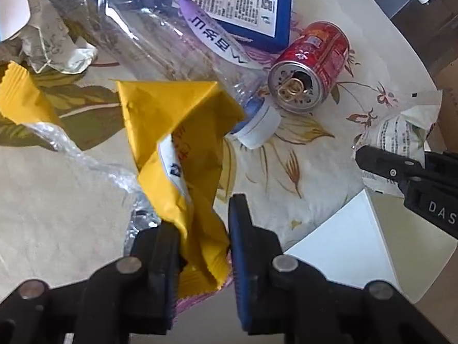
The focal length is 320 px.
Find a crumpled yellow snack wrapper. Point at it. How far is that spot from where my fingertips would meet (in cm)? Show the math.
Where the fingertips would meet: at (205, 207), depth ≈ 13.1 cm
Crumpled yellow snack wrapper: at (176, 140), depth ≈ 11.6 cm
Forward = object depth − fingertip depth = 11.6 − 13.1 = -1.5 cm
Right of the fingertips ≈ -1.1 cm
Down from the fingertips ≈ -2.9 cm
Straight-line distance = √(forward² + right² + down²) = √((-1.5)² + (-1.1)² + (-2.9)²) = 3.4 cm
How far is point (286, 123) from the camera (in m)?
0.26
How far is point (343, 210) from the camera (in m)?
0.36
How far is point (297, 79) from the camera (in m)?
0.24
